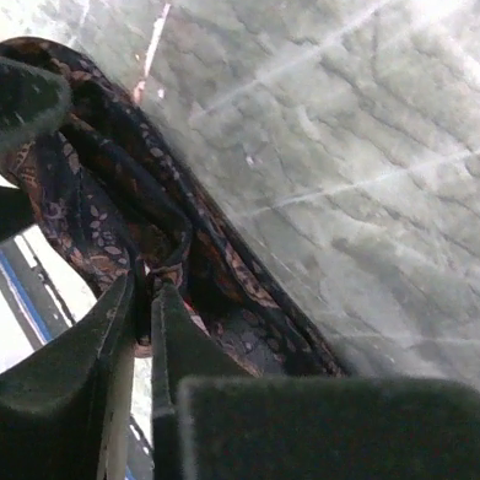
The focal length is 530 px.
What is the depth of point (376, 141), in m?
0.101
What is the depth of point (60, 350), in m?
0.090
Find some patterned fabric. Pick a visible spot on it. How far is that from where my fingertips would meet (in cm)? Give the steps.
Where the fingertips would meet: pixel (143, 286), depth ~ 14.9 cm
Patterned fabric: pixel (127, 215), depth ~ 15.1 cm
Ahead = object depth - fingertip depth = 15.1 - 14.9 = 0.2 cm
Right of the fingertips ~ -0.5 cm
Down from the fingertips ~ -2.0 cm
Total distance = sqrt(ahead**2 + right**2 + down**2) = sqrt(0.2**2 + (-0.5)**2 + (-2.0)**2) = 2.1 cm
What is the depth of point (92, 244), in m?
0.152
